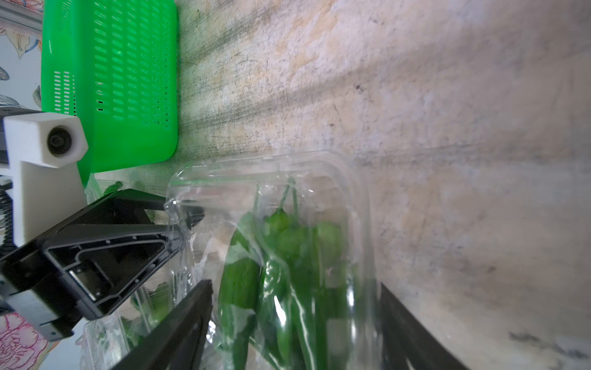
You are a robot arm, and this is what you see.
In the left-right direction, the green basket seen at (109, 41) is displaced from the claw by 16.9 centimetres left.
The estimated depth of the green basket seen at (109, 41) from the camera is 19.3 centimetres.
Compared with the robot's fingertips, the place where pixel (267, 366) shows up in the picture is lower.
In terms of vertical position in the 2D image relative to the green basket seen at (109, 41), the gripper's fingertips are further down.
